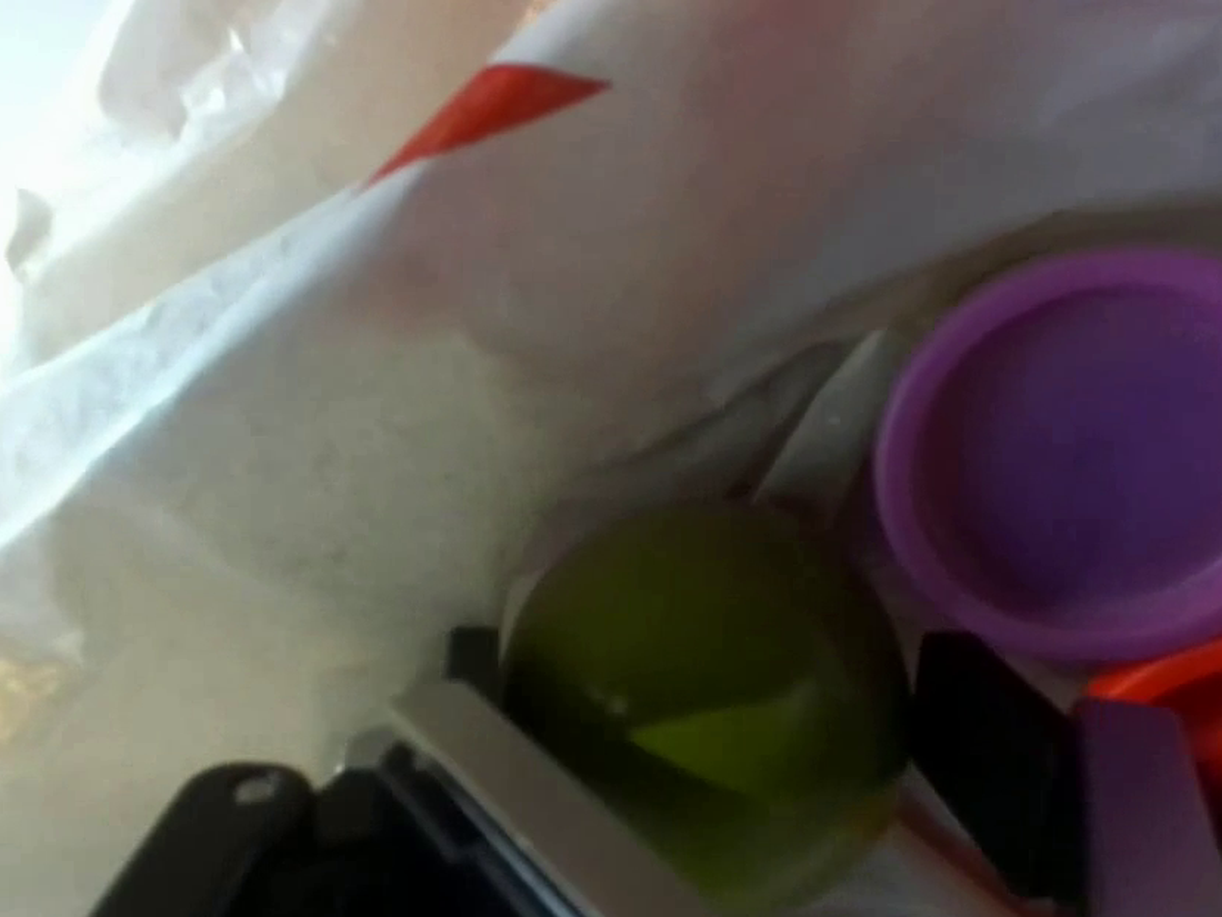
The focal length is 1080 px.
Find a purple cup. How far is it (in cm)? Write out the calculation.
Pixel: (1122, 429)
Edge pixels: (1095, 251), (1140, 658)
Size in pixels = √((1140 − 1095)² + (658 − 251)²) = 409 px
Real size ≈ 5.0 cm
Distance from the camera = focal length × real size / size in pixels = 1080 × 5.0 / 409 = 13.2 cm
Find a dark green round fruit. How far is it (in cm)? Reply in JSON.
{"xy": [703, 661], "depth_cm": 14.0}
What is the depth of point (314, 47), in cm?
14.7
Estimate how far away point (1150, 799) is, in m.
0.105
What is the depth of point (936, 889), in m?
0.181
